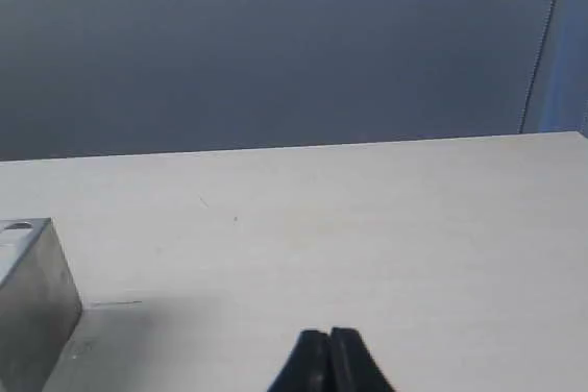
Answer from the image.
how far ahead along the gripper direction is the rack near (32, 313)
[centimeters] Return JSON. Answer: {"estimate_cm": 19.8}
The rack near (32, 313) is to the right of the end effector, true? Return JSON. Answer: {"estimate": false}
